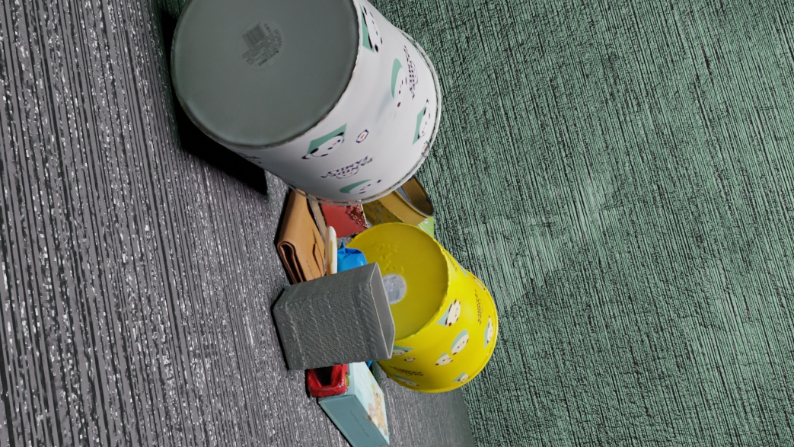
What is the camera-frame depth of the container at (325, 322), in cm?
78.0
